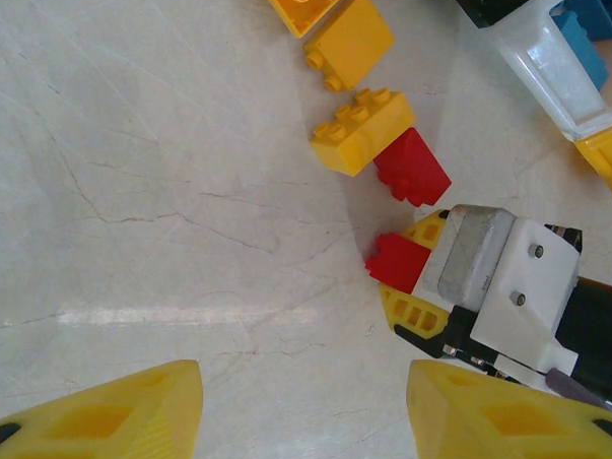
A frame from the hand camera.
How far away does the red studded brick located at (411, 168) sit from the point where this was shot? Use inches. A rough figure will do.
Somewhere near 9 inches.

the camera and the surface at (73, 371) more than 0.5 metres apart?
Nope

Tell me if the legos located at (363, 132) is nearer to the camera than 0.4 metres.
Yep

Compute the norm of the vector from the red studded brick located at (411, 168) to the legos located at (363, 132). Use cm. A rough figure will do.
About 4 centimetres.

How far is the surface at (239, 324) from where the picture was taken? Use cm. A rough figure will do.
The surface at (239, 324) sits about 24 centimetres away.

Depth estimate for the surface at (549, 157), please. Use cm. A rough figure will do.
32 centimetres from the camera.

